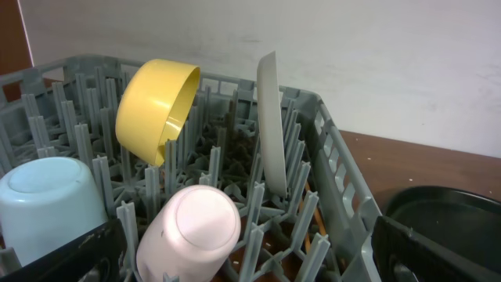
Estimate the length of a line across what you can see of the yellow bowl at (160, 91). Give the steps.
Actual size ≈ 9.6 cm
Edge pixels: (133, 153), (175, 62)
Apparent size = sqrt((175 - 133)^2 + (153 - 62)^2) = 100 px
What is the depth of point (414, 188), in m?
0.416
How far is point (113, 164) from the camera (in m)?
0.357
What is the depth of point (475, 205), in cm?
41.9
